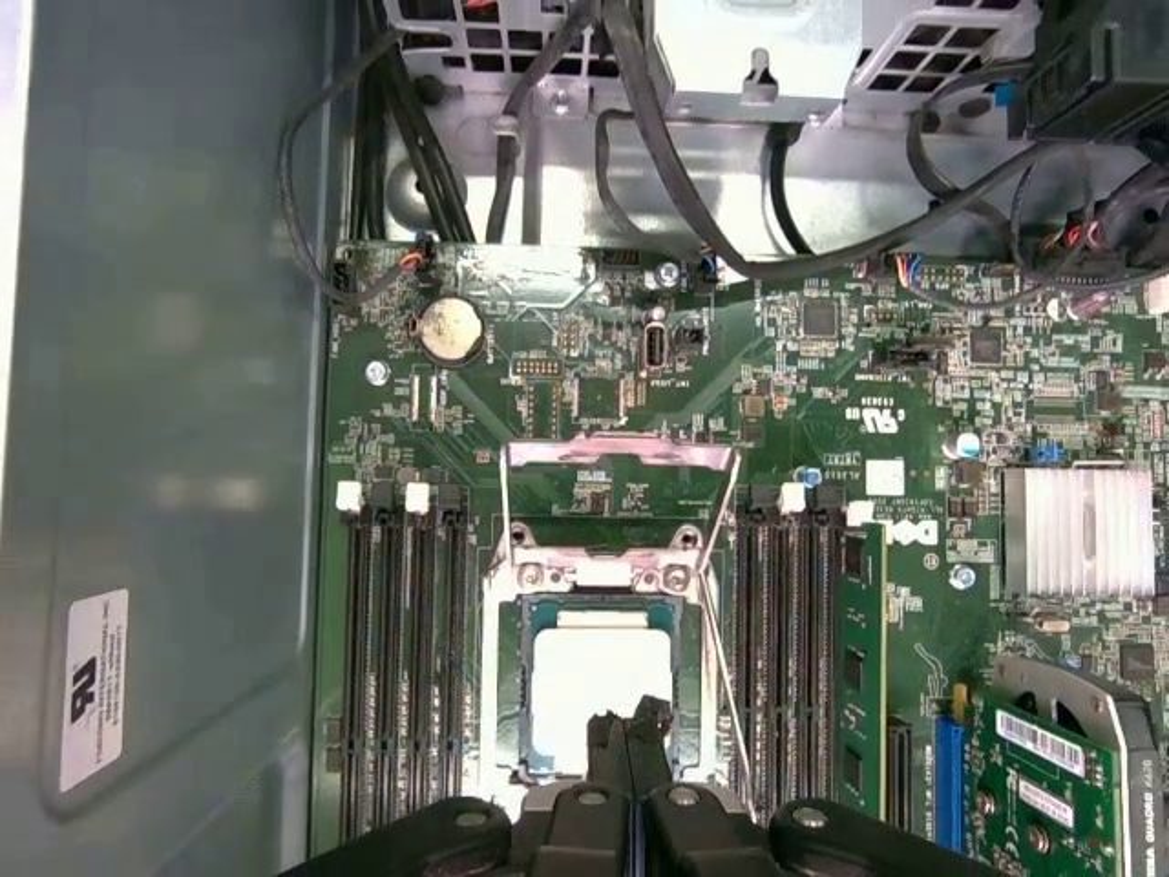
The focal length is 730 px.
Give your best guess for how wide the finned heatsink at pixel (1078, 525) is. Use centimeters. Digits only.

4.9

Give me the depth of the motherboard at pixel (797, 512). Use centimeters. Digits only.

22.8

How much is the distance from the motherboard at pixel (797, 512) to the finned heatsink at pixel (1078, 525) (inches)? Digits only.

3.8

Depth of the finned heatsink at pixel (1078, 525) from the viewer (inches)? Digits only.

9.3

